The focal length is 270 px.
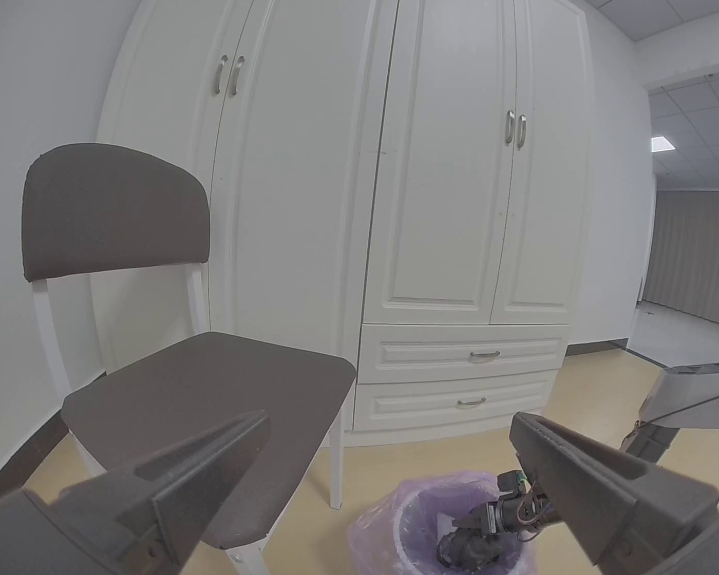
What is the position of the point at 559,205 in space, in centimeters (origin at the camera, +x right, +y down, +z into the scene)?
(64.9, -27.3, 70.8)

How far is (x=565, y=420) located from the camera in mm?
888

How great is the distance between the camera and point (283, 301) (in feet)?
2.193

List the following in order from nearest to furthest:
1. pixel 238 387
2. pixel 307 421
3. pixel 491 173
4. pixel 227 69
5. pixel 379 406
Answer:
pixel 307 421
pixel 238 387
pixel 227 69
pixel 491 173
pixel 379 406

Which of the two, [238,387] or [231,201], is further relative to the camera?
[231,201]

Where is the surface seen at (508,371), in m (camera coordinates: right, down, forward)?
(0.506, 0.294, 0.806)

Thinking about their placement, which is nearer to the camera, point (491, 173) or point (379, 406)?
point (491, 173)

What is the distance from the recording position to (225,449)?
6.9 centimetres

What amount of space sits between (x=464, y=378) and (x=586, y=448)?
0.830 metres

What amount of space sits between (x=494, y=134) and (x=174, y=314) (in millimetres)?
1008

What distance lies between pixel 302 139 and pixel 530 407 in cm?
119.5

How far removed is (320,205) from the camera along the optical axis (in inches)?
24.75

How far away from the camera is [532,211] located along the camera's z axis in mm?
701

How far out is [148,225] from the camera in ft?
1.329

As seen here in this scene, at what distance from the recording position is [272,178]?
1.967ft

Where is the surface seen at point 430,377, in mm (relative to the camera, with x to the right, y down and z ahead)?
(212, 276, 768)

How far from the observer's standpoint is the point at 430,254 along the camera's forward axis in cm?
69.2

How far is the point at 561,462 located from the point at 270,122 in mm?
733

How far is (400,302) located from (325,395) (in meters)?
0.374

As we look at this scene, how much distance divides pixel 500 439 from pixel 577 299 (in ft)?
1.977

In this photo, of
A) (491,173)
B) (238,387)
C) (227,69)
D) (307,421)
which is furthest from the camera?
(491,173)

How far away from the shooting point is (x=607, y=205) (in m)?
1.330
